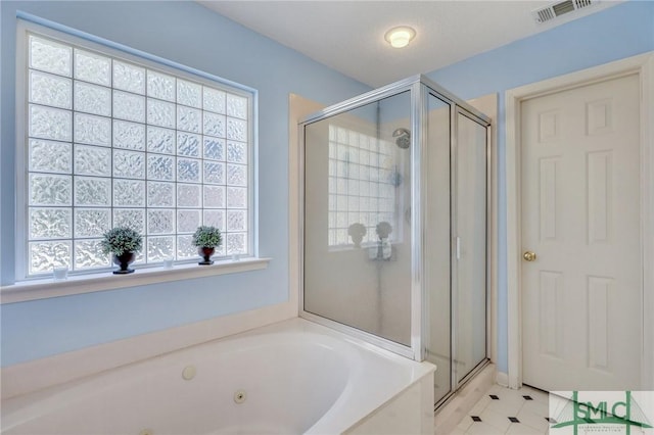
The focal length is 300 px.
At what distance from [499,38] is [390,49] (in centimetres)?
73

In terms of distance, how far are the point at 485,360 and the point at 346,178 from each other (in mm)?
1685

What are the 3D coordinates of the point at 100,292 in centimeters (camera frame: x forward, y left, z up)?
(142, 107, -36)

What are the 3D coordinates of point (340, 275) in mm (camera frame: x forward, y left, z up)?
(2113, -98, -409)

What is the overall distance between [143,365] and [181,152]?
115cm

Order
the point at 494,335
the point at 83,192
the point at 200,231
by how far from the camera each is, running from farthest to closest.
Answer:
the point at 494,335 > the point at 200,231 > the point at 83,192

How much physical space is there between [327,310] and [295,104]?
4.98 feet

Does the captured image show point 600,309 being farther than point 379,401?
Yes

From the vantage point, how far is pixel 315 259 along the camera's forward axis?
2.22 m

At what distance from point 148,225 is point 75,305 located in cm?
49

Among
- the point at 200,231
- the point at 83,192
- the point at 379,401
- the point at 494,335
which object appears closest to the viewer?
the point at 379,401

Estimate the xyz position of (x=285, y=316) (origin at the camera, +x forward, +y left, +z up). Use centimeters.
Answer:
(215, 30, -71)

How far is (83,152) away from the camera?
1448 mm

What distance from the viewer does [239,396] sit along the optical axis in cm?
164

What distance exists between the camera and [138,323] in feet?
5.01

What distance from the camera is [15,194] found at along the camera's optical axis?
1251 millimetres

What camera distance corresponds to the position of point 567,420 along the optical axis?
70.0 inches

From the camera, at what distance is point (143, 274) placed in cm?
151

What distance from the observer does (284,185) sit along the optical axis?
7.09ft

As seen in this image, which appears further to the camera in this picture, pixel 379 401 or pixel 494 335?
pixel 494 335

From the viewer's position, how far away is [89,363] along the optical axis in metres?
1.39

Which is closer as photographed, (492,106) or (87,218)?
(87,218)

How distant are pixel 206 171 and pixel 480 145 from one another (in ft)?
6.21
